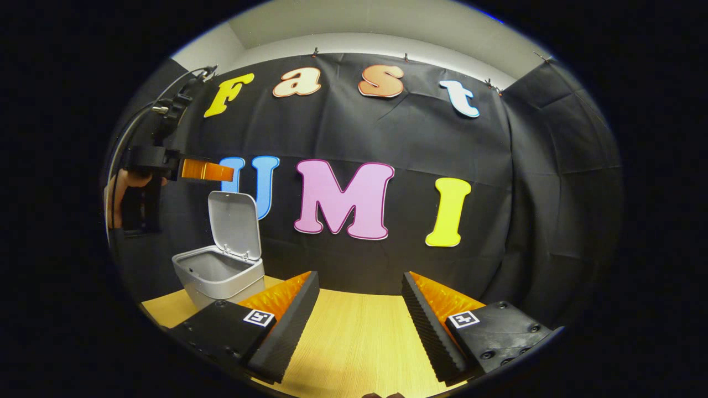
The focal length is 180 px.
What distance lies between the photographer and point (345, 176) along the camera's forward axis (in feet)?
2.106

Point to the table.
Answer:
[354, 342]

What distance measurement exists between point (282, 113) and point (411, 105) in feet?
1.892

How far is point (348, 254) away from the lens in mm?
685

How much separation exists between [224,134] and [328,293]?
103.2cm

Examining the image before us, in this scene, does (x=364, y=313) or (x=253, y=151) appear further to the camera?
(x=253, y=151)

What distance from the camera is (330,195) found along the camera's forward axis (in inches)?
25.61

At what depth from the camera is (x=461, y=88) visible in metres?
0.625

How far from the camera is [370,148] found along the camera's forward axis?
0.638 metres

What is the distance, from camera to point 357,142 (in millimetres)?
640

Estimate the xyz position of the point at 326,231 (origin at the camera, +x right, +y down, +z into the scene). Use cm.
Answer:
(-11.8, 12.1, 67.5)

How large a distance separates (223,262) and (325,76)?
98.5 centimetres

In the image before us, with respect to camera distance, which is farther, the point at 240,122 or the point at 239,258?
the point at 240,122

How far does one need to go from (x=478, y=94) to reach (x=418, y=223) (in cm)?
90.9

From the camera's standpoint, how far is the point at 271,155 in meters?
0.654

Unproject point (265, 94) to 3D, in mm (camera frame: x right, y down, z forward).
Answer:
(-467, -635, 637)

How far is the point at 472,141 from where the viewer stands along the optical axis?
62.2cm

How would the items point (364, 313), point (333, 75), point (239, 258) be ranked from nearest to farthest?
point (239, 258), point (364, 313), point (333, 75)
